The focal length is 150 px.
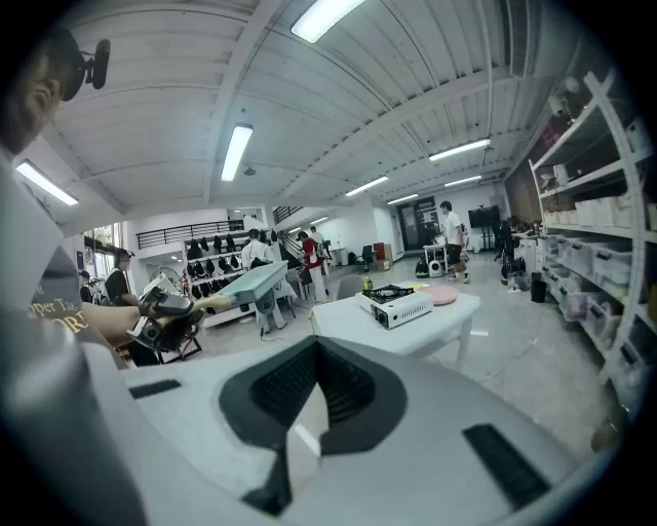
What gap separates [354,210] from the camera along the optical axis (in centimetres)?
571.3

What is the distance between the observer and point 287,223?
6.05 metres

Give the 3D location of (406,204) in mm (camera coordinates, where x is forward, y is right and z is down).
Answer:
(5752, 3434, -2368)

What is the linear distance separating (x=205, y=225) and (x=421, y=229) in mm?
10337

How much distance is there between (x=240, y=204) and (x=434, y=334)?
4.22 meters

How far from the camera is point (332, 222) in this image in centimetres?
593.7

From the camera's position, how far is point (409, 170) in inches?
141.45

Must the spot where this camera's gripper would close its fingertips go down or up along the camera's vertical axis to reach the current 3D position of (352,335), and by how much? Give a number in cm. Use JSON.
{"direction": "down", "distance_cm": 26.1}

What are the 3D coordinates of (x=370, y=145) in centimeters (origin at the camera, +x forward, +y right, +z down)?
(243.5, 88.3, -218.7)

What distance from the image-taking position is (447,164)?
3206 mm

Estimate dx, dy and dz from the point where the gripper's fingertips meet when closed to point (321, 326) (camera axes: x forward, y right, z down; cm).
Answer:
(65.3, 0.2, 27.4)

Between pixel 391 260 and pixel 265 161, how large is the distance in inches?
207.86

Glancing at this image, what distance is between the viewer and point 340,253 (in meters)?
6.07

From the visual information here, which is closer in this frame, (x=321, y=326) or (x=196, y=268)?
(x=321, y=326)

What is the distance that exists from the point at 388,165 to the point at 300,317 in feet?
13.22

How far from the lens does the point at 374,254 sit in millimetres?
5633

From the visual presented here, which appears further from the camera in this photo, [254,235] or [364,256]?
[364,256]

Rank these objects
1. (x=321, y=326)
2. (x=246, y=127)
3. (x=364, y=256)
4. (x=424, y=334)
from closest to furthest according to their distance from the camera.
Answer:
(x=424, y=334) → (x=321, y=326) → (x=246, y=127) → (x=364, y=256)

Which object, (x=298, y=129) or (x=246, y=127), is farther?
(x=298, y=129)

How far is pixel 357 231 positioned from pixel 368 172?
254.4cm

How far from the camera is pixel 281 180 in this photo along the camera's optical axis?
3.31 m

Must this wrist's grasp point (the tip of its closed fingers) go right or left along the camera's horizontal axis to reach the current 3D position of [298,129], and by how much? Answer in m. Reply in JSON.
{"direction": "left", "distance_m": 0.350}

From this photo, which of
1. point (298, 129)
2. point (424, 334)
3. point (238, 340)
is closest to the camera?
point (424, 334)

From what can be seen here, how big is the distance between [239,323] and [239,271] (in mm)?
1068

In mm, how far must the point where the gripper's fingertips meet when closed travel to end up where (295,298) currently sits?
2772

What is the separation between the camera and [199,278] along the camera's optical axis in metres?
2.50

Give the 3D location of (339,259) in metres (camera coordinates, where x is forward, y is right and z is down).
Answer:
(6.116, 0.649, -0.111)
